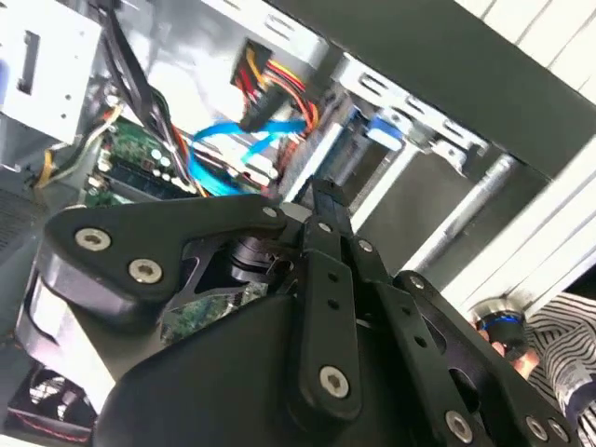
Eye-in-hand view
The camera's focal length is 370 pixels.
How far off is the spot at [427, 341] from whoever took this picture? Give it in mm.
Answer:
86 millimeters.
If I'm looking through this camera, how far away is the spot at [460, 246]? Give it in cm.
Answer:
20.1 centimeters.
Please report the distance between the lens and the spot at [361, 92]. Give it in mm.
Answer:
164 millimeters.
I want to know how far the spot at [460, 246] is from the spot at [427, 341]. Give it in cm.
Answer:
13.0 centimeters.
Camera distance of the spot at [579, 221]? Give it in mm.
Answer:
398 millimeters.
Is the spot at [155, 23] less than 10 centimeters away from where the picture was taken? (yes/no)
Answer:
No.
